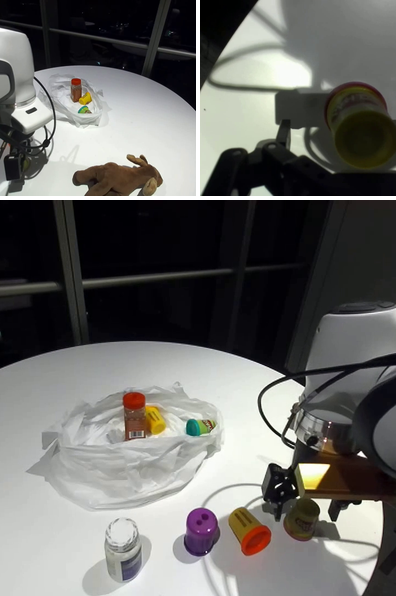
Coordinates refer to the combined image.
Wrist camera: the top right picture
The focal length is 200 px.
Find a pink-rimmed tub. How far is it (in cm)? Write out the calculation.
Position in the image: (364, 136)
Opposite edges: (332, 136), (388, 114)
Span in the image = sqrt((388 - 332)^2 + (136 - 114)^2) = 60 px
Actual span ≈ 3.6 cm
Depth = focal length * actual span / span in the image = 200 * 3.6 / 60 = 12.0 cm
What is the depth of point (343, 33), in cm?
15.6
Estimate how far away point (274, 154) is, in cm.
10.7
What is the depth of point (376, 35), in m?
0.154
